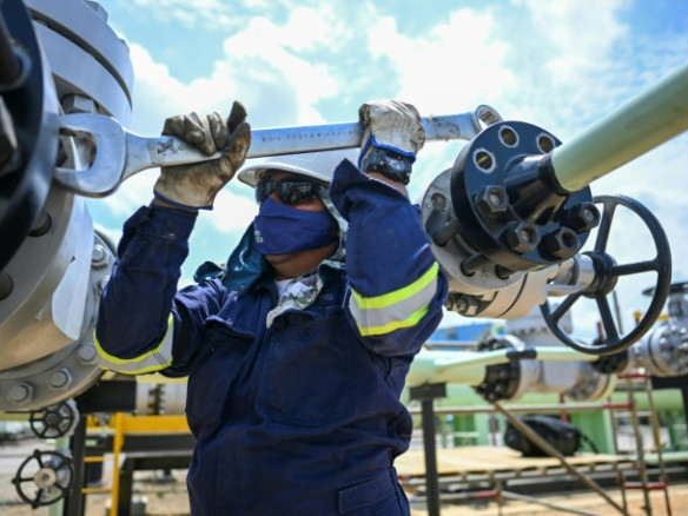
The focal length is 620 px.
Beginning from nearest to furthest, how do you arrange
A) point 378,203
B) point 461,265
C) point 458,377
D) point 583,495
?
point 378,203 → point 461,265 → point 458,377 → point 583,495

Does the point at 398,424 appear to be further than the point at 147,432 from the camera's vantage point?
No

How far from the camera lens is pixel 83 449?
2.90 metres

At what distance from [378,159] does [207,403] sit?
642mm

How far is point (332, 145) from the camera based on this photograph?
131cm

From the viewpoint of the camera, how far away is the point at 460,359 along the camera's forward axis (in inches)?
167

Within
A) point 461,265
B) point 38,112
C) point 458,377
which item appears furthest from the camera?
point 458,377

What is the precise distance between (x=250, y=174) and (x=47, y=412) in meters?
1.69

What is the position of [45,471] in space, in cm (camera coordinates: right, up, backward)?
(-136, -98, -276)

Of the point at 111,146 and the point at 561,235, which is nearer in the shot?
the point at 111,146

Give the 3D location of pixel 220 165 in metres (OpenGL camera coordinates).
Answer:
(-0.23, 0.17, -1.16)

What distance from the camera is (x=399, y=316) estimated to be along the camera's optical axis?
116 cm

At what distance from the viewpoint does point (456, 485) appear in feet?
21.7

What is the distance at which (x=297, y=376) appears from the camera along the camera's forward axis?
4.22ft

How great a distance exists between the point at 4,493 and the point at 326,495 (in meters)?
9.05

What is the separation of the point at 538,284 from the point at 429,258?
2.12ft

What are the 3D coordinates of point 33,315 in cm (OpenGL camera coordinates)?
(-50, -9, -98)

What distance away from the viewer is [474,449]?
8035 mm

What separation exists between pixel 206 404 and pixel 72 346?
3.01 feet

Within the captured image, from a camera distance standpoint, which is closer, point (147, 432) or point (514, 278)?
point (514, 278)

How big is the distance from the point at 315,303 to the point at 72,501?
2.19 metres

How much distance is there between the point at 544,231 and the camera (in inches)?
53.2

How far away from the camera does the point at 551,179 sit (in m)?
1.22
